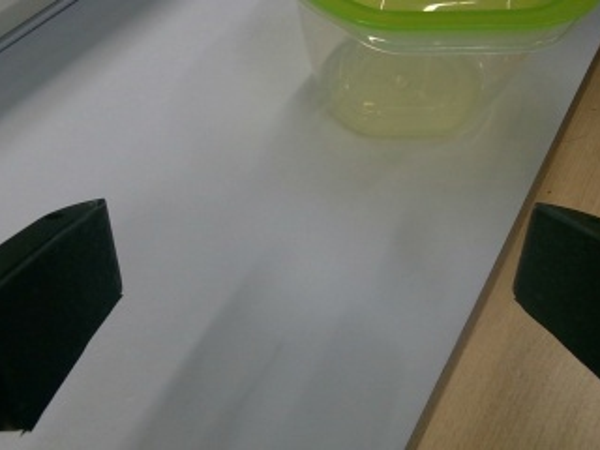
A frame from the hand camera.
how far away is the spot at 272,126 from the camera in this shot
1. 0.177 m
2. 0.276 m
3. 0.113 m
1.
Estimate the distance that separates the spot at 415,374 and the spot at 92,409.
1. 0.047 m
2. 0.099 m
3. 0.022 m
2.
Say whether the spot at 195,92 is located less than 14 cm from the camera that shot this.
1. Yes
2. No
2.
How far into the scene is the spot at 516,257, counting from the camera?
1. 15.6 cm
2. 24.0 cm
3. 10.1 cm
1.
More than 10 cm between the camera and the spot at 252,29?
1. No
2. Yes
2.
